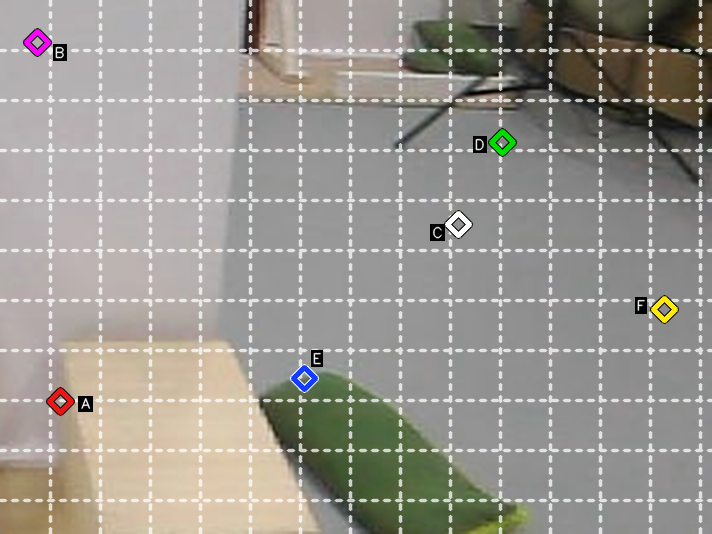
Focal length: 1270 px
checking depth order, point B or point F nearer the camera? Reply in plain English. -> Point B, I think.
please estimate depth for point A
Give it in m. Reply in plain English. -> Approximately 1.73 m.
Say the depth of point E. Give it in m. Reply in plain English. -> About 2.05 m from the camera.
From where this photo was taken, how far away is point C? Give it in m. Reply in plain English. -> Close to 3.07 m.
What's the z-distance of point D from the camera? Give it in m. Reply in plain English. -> Point D sits about 3.79 m away.
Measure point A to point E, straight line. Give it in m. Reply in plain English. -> ~0.46 m
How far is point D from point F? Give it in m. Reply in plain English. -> approx 1.17 m
